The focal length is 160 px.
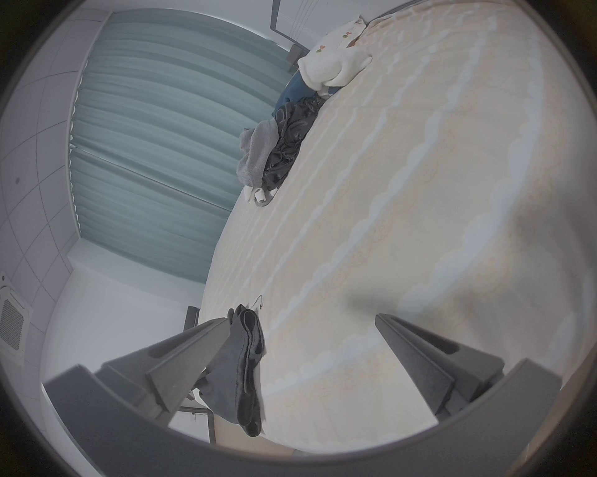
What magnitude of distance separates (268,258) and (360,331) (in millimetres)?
217

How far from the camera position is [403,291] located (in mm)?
90

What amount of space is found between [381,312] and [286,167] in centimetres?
35.8

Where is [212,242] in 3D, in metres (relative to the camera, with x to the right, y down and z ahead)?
(-1.179, 0.056, 2.063)

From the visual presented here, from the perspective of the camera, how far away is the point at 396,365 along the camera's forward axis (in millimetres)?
72

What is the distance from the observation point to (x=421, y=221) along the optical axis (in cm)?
9.3

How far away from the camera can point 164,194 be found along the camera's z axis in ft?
4.869

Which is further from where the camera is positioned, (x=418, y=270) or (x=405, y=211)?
(x=405, y=211)

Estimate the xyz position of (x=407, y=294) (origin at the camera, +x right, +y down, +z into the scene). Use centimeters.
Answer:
(6.8, 3.5, 8.7)

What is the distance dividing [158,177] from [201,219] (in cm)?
70.7

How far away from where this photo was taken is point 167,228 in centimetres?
175.9

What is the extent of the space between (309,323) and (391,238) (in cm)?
10.9

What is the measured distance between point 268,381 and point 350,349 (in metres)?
0.142

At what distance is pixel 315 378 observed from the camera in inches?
4.51

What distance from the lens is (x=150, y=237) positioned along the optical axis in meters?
1.769

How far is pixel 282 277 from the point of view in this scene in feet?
0.746

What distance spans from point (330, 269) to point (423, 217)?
0.093 metres

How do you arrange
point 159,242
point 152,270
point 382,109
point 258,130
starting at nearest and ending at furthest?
point 382,109 → point 258,130 → point 159,242 → point 152,270

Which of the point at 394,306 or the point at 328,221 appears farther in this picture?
the point at 328,221

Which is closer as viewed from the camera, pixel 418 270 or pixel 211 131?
pixel 418 270

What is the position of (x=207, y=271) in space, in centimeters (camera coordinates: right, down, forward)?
(-148.4, 54.4, 240.3)

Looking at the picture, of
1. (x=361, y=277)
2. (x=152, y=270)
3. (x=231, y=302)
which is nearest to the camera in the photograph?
(x=361, y=277)

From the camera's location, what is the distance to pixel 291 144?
14.97 inches
